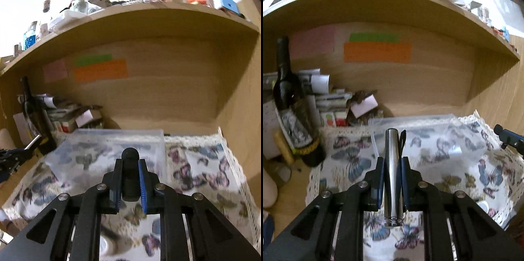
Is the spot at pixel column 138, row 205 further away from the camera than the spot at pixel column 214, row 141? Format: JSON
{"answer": false}
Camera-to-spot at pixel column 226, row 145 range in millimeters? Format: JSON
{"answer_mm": 264}
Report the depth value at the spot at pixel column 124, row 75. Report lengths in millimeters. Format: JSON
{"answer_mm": 382}
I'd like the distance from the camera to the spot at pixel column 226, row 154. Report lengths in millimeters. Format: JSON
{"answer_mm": 269}
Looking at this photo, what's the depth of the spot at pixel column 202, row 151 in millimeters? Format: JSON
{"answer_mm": 317}
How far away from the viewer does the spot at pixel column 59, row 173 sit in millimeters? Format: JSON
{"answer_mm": 242}
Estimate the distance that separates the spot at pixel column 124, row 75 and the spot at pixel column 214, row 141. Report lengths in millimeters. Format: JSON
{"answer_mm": 363}
